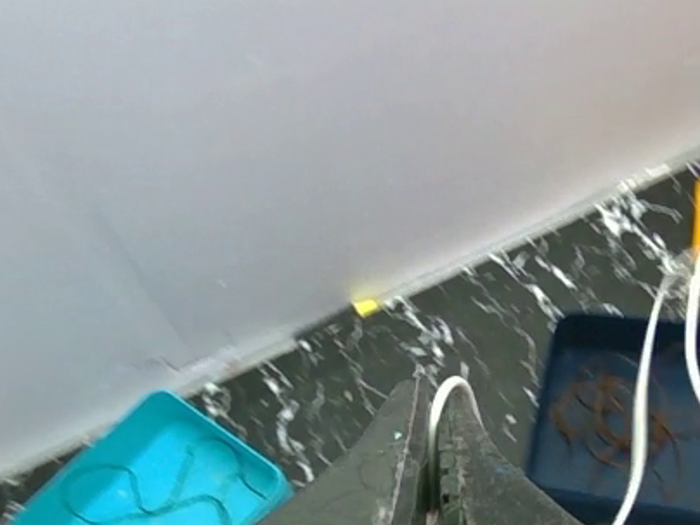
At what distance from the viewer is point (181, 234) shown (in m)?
0.714

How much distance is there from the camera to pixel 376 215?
77.7cm

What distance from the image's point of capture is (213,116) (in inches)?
25.73

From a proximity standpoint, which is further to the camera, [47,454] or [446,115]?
[47,454]

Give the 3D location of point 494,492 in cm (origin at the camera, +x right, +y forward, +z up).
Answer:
(1.7, 8.5, -2.7)

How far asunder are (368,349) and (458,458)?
68.5 centimetres

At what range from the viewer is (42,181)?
25.19 inches

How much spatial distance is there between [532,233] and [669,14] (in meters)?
0.267

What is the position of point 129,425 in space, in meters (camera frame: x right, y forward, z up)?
(-0.206, 0.732, -0.155)

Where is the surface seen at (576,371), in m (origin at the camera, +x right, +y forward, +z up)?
(0.216, 0.690, -0.104)

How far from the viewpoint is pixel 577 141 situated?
80.6 cm

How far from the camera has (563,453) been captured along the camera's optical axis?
25.10 inches

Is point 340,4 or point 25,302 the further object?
point 25,302

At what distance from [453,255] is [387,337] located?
12.6cm

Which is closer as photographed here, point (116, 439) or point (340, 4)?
point (340, 4)

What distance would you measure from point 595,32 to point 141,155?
0.444 metres

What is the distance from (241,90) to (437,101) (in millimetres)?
186

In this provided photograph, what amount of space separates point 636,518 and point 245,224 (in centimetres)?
43.6

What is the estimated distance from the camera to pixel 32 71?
1.923 ft

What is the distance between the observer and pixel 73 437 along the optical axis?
803 millimetres

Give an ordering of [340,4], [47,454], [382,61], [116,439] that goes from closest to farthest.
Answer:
[340,4] < [382,61] < [116,439] < [47,454]

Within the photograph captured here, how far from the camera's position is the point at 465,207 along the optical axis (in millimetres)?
809

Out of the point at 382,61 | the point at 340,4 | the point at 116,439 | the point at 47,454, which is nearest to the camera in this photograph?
the point at 340,4
